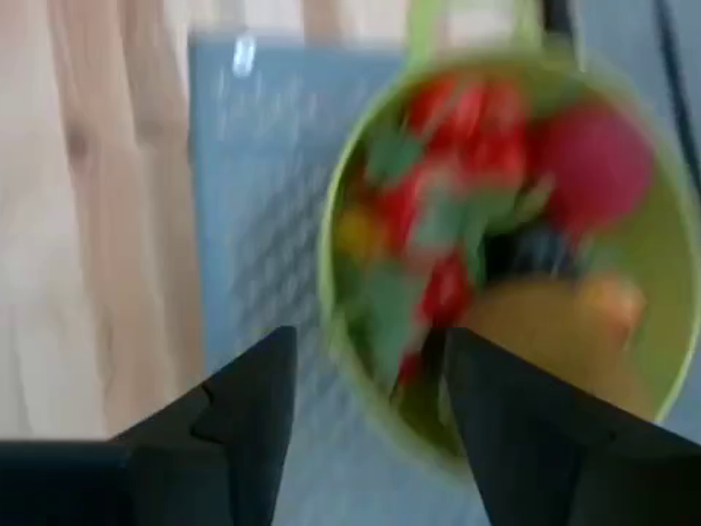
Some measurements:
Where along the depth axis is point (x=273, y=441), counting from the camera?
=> about 8.2 centimetres
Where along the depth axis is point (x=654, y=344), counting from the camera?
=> about 19.1 centimetres
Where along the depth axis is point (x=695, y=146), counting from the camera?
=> about 171.9 centimetres
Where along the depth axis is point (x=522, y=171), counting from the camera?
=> about 17.0 centimetres
